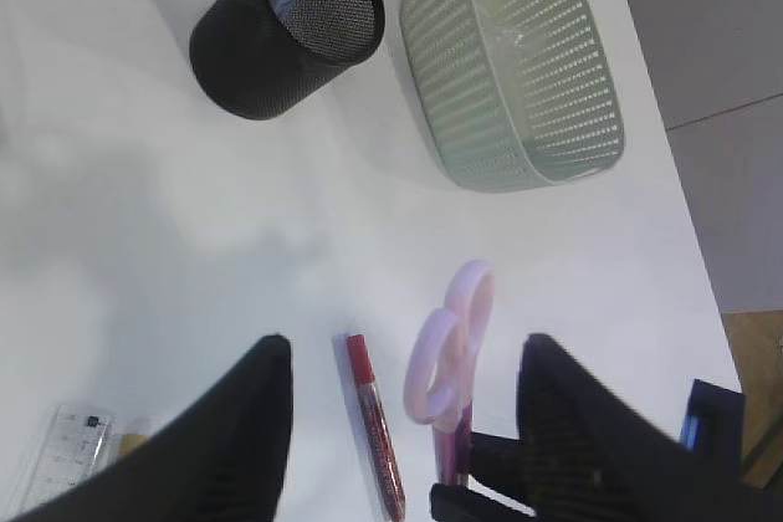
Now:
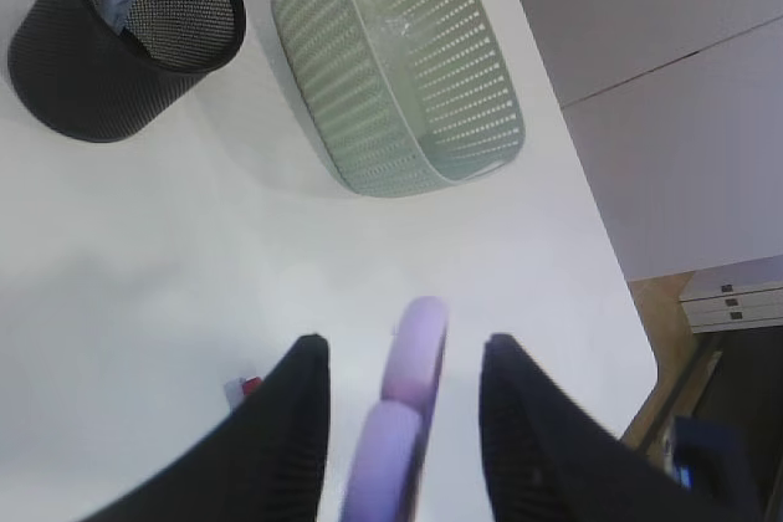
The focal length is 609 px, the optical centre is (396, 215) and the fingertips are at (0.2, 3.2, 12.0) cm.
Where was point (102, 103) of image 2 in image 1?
[262, 86]
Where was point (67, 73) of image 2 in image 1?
[239, 59]
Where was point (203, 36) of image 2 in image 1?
[347, 36]
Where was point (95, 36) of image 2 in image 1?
[265, 29]
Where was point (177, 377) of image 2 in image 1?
[294, 324]
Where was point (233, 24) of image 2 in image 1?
[373, 26]
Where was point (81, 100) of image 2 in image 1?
[246, 81]
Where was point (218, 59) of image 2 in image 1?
[359, 55]
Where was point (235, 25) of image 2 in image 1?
[375, 27]
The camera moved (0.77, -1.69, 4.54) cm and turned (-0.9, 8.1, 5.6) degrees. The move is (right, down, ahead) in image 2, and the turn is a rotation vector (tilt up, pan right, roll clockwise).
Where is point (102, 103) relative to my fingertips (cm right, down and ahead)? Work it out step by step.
In image 1: (262, 86)
Lens distortion: small
Without the rotation = (262, 86) rotated by (0.9, -8.1, -5.6) degrees = (154, 89)
Parallax in x = 154 - 102 = 52 px
Pixels from centre = 154 - 396 = -242 px
Depth = (focal length * move right - pixels from centre * move ahead) / parallax = (609 * 0.77 - (-242) * 4.54) / 52 = (468.93 - (-1098.68)) / 52 = 1567.61 / 52 = 30.1 cm
Right of the camera ~ -14.4 cm
Down from the camera ~ -5.5 cm
From the fingertips = (right, down, depth) - fingertips = (-14.4, -5.5, 30.1) - (0.2, 3.2, 12.0) = (-14.6, -8.7, 18.1) cm
If I closed now, would that point be between the fingertips? no
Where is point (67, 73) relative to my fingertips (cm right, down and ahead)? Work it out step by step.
In image 1: (239, 59)
Lens distortion: small
Without the rotation = (239, 59) rotated by (0.9, -8.1, -5.6) degrees = (126, 62)
Parallax in x = 126 - 67 = 59 px
Pixels from centre = 126 - 396 = -270 px
Depth = (focal length * move right - pixels from centre * move ahead) / parallax = (609 * 0.77 - (-270) * 4.54) / 59 = (468.93 - (-1225.8)) / 59 = 1694.73 / 59 = 28.7 cm
Right of the camera ~ -15.3 cm
Down from the camera ~ -6.6 cm
From the fingertips = (right, down, depth) - fingertips = (-15.3, -6.6, 28.7) - (0.2, 3.2, 12.0) = (-15.5, -9.8, 16.7) cm
If I closed now, would that point be between the fingertips? no
